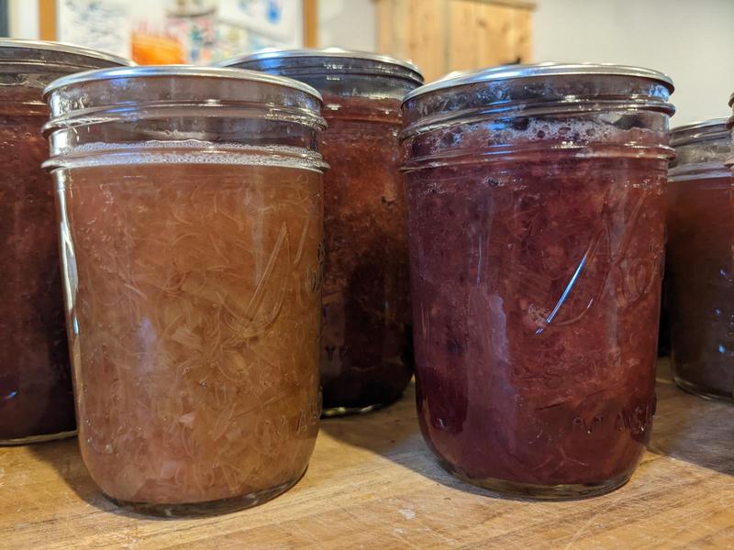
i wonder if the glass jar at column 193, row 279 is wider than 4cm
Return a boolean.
true
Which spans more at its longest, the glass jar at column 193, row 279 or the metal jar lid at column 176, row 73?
glass jar
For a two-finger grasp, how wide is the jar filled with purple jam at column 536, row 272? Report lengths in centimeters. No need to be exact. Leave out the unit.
6
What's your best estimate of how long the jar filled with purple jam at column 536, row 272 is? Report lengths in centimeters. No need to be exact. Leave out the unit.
11
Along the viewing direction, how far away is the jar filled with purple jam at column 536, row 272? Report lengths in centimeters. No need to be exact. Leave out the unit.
25
